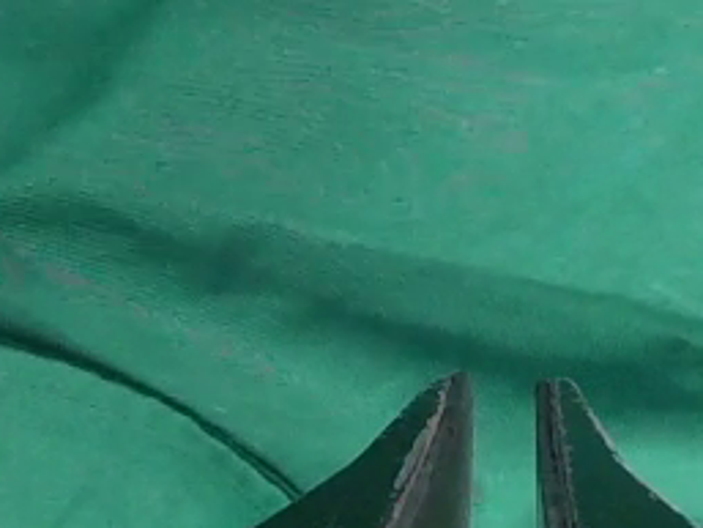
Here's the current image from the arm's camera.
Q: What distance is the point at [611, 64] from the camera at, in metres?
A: Looks like 0.188 metres.
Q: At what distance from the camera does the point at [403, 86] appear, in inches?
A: Its depth is about 7.2 inches.
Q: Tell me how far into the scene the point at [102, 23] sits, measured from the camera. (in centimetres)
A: 16.2 centimetres from the camera.
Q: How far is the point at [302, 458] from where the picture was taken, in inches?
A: Around 9.5 inches.
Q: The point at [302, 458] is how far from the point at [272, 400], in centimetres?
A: About 2.2 centimetres apart.
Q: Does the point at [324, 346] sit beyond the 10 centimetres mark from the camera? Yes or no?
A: Yes
